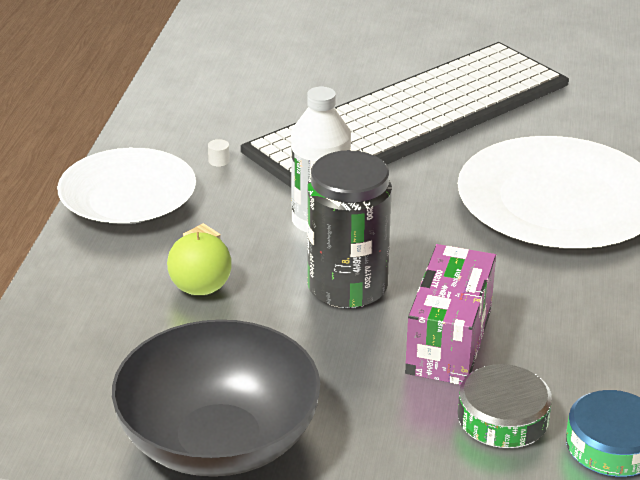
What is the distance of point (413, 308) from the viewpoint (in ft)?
4.38

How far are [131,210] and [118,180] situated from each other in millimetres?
66

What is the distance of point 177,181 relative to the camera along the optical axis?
1624 millimetres

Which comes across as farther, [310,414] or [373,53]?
[373,53]

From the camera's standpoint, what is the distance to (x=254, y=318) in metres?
1.44

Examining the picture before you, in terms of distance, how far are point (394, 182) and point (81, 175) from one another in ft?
1.19

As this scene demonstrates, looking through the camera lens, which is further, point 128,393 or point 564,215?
point 564,215

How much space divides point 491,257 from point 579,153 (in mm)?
334

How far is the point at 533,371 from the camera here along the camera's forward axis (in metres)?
1.37

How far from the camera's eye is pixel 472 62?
73.12 inches

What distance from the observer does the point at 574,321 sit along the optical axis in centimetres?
143.7

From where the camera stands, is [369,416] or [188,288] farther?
[188,288]

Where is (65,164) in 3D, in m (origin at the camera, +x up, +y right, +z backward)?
(0.175, -0.591, -3.265)

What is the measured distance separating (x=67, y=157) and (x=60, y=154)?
0.02 m

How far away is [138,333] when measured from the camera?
4.652 ft

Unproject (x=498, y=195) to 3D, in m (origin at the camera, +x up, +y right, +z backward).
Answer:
(0.051, 0.205, -1.618)

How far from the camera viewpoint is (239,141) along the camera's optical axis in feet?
5.65
